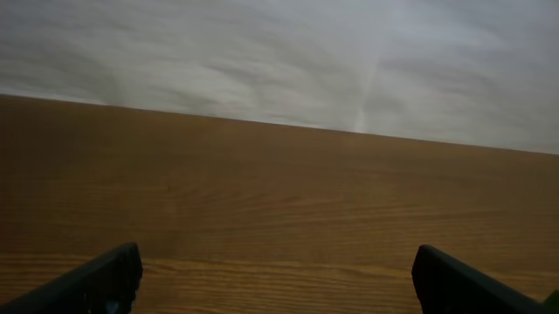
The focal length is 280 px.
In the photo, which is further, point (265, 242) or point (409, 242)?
point (409, 242)

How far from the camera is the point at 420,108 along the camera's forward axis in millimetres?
659

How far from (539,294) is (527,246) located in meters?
0.096

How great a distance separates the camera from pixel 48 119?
20.51 inches

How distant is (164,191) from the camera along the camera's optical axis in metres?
0.392

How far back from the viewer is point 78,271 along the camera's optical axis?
0.074m

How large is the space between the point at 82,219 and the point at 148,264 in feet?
0.355

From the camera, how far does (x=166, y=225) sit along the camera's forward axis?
0.336m

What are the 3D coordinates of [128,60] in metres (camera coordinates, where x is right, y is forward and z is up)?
(-0.293, 0.571, 0.197)

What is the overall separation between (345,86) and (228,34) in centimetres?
27.1

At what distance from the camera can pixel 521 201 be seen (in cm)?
50.9

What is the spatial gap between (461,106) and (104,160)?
0.752 metres

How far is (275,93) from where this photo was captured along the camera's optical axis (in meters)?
0.624

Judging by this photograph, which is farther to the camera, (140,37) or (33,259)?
(140,37)

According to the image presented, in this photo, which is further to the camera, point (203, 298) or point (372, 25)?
point (372, 25)

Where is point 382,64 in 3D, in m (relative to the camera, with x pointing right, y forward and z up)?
(0.233, 0.604, 0.199)

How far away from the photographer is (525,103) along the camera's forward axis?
0.669m

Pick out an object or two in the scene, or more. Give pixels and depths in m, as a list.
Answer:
- pale grey wall (280,60): 0.589 m
